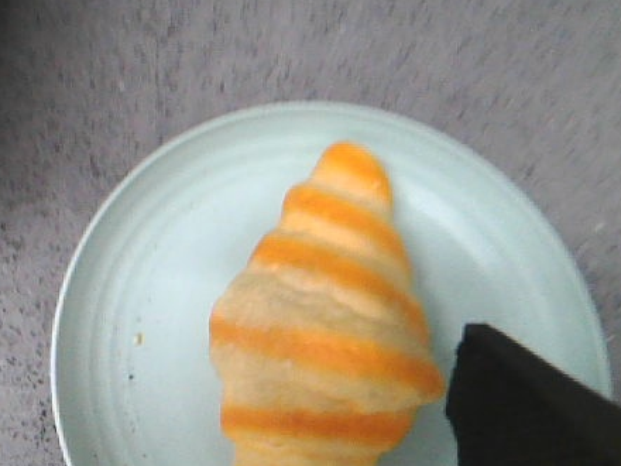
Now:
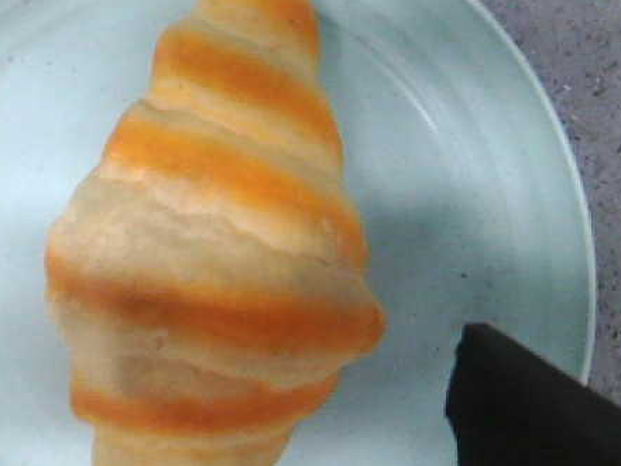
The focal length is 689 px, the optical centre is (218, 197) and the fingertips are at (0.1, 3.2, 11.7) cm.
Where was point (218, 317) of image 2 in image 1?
[324, 352]
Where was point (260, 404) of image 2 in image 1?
[352, 421]
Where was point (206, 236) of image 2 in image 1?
[316, 303]
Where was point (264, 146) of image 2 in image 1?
[354, 253]
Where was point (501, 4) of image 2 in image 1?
[530, 186]
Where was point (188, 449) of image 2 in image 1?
[303, 450]
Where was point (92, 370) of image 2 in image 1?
[238, 391]
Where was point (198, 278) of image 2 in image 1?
[311, 327]
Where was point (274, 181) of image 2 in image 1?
[360, 273]
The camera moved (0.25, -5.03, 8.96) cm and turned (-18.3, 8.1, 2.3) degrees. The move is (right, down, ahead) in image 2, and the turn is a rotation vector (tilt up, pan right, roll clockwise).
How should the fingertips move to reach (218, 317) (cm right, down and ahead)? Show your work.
Same point in image 1: (324, 352)
Lens distortion: small
Without the rotation = (324, 352) rotated by (18.3, -8.1, -2.3) degrees = (225, 126)
Shift in y = 126 - 317 = -191 px
Pixels from centre = 126 - 197 = -71 px
Depth = (focal length * move down - pixels from centre * move ahead) / shift = (689 * (-5.03) - (-71) * 8.96) / (-191) = (-3465.67 - (-636.16)) / (-191) = -2829.51 / (-191) = 14.8 cm
Right of the camera = (x - centre x) * depth / focal length = (218 - 218) * 14.8 / 689 = 0.0 cm
Down from the camera = (y - centre y) * depth / focal length = (317 - 197) * 14.8 / 689 = 2.6 cm
From the fingertips = (right, down, depth) - fingertips = (0.0, 2.6, 14.8) - (0.1, 3.2, 11.7) = (-0.1, -0.6, 3.1) cm
Would the fingertips close on that exact spot? no
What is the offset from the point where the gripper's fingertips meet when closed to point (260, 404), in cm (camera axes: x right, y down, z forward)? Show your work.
Same point in image 1: (352, 421)
Lens distortion: small
Without the rotation = (352, 421) rotated by (18.3, -8.1, -2.3) degrees = (252, 188)
Shift in y = 188 - 404 = -216 px
Pixels from centre = 188 - 197 = -9 px
Depth = (focal length * move down - pixels from centre * move ahead) / shift = (689 * (-5.03) - (-9) * 8.96) / (-216) = (-3465.67 - (-80.64)) / (-216) = -3385.03 / (-216) = 15.7 cm
Right of the camera = (x - centre x) * depth / focal length = (260 - 218) * 15.7 / 689 = 1.0 cm
Down from the camera = (y - centre y) * depth / focal length = (404 - 197) * 15.7 / 689 = 4.7 cm
From the fingertips = (right, down, depth) - fingertips = (1.0, 4.7, 15.7) - (0.1, 3.2, 11.7) = (0.9, 1.5, 4.0) cm
Would the fingertips close on that exact spot? no
